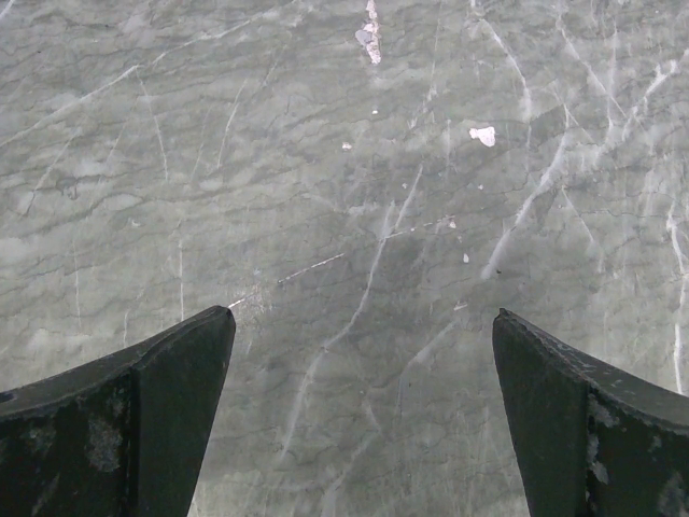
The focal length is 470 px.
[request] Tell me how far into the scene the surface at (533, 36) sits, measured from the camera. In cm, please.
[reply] It's 22.9 cm away.
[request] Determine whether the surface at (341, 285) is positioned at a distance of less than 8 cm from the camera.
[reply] No
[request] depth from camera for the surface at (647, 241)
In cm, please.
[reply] 18.6 cm, roughly.
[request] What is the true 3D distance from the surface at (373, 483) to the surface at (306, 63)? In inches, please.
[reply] Estimated: 7.5 in.
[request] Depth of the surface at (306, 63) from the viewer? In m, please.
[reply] The depth is 0.232 m.
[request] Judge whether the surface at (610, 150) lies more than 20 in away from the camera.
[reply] No
